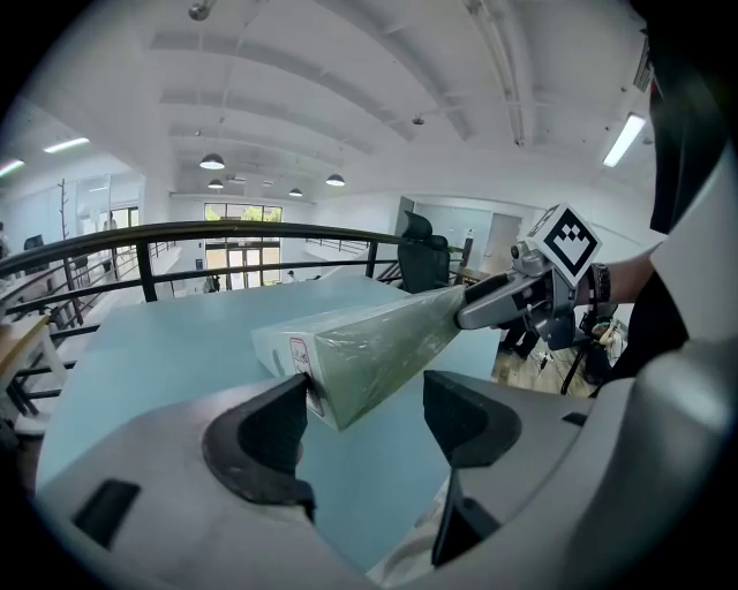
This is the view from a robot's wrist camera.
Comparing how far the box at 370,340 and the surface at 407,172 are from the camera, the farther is the surface at 407,172.
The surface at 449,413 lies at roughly 0.06 m from the camera.
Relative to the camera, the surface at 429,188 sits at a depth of 3.73 m.
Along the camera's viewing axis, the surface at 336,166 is 5.14 m out.
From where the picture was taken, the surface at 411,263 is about 1.02 m away.
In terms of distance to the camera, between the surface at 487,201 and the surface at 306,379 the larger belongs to the surface at 487,201.
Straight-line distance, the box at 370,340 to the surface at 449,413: 0.05 m.
